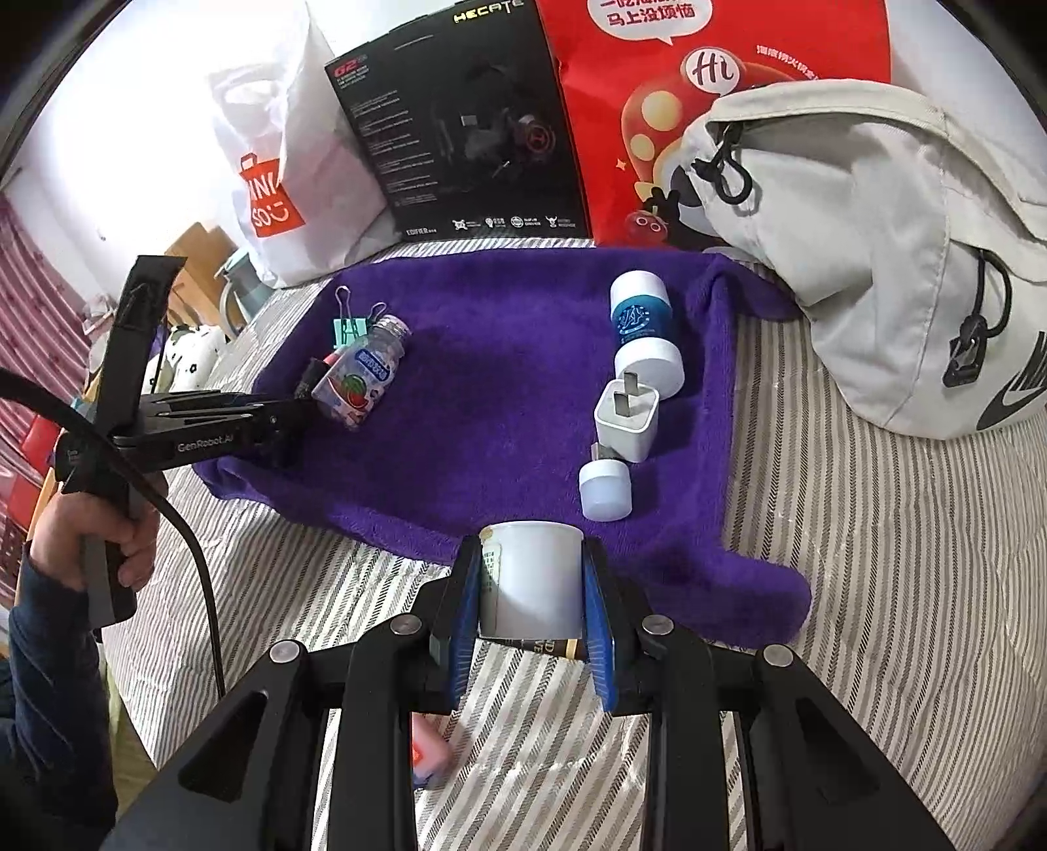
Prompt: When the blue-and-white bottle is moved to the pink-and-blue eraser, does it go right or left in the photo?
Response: left

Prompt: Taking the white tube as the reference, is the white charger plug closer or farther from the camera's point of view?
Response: farther

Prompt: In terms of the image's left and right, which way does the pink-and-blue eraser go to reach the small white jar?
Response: right

